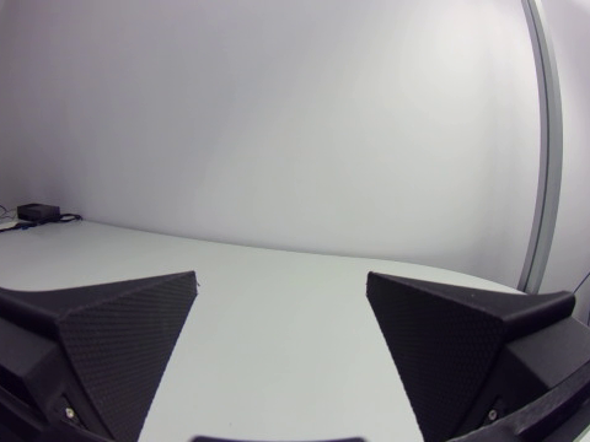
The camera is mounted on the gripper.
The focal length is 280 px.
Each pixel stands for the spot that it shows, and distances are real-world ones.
A straight line from the point at [493, 160] to the point at [438, 322] would be 88.2 cm long.
The depth at the point at [252, 198] is 81.9 cm.
The distance between the camera and the point at [438, 322] comes out to 6.9 cm.
The distance from the camera to the point at [137, 178] is 85.5 cm.
Straight-line distance, the point at [137, 178] to the point at [252, 198]: 43.1 cm.
When the point at [525, 243] and the point at [310, 324] are compared by distance to the camera, the closer is the point at [310, 324].
As for the point at [493, 160] and the point at [65, 174], the farther away is the point at [65, 174].
The actual distance between the point at [65, 174] and the point at [525, 243] is close to 183.6 cm.
